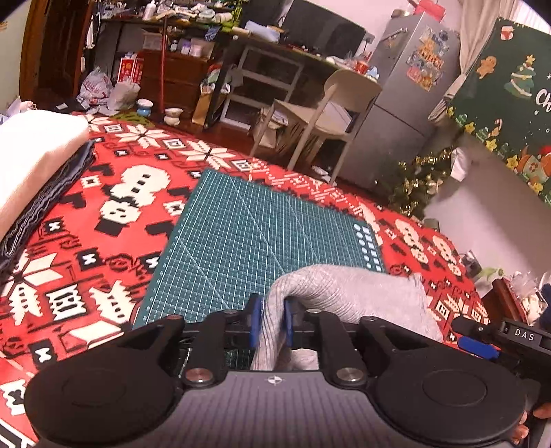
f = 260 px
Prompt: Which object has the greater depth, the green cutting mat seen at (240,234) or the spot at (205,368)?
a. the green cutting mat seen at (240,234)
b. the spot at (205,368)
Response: a

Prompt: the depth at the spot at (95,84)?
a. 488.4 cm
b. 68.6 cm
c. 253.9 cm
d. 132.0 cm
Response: d

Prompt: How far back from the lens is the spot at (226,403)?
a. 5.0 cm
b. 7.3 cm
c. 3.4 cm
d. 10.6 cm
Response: a

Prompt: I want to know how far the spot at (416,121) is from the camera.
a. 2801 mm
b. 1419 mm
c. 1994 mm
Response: b

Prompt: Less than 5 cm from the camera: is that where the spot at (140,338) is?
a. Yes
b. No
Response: b

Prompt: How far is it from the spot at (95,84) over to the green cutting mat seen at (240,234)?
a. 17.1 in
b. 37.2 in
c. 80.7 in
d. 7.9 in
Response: c

